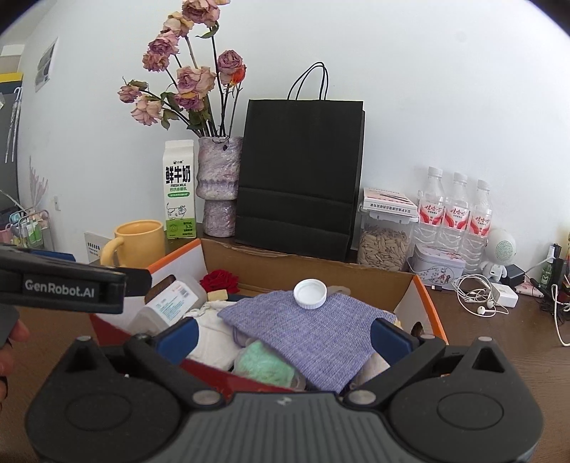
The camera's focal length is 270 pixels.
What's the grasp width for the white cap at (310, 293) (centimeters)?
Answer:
3.1 centimeters
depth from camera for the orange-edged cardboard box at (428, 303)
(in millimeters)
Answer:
261 millimeters
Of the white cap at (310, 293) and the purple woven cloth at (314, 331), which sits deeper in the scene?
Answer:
The white cap
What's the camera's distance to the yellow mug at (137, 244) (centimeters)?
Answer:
39.3 centimeters
